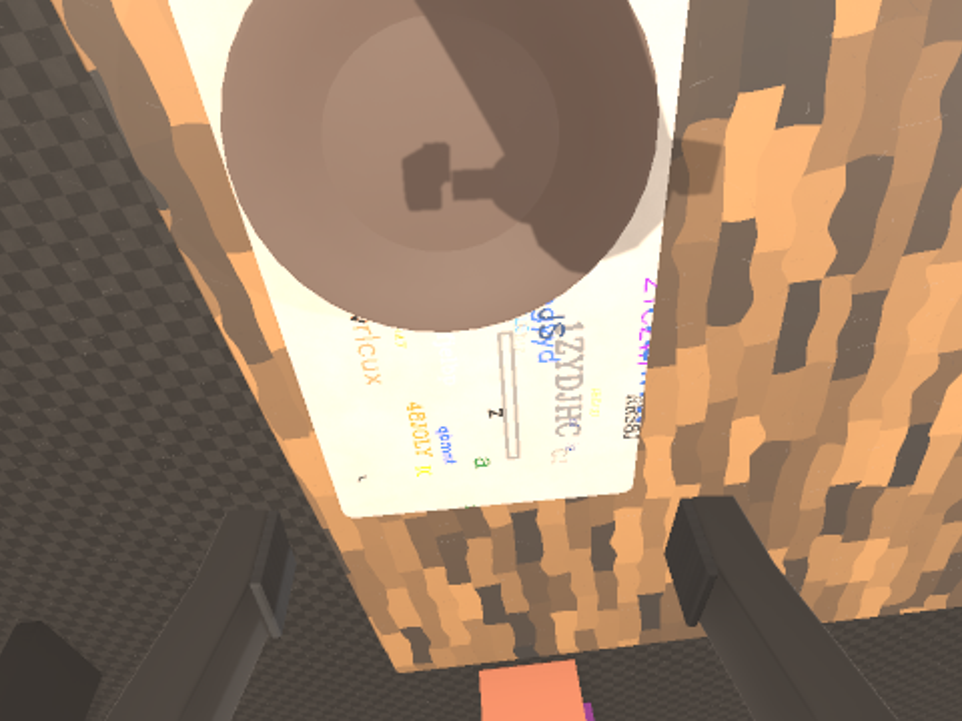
The Euclidean distance from the gripper fingertips to the plate at (439,149) is 281 millimeters.
To reach point (850,299), the hand has to go right.
Point (850,299) lies at roughly 449 millimeters from the camera.
The side offset from the fingertips to point (429,487) works out to 20 millimeters to the left.
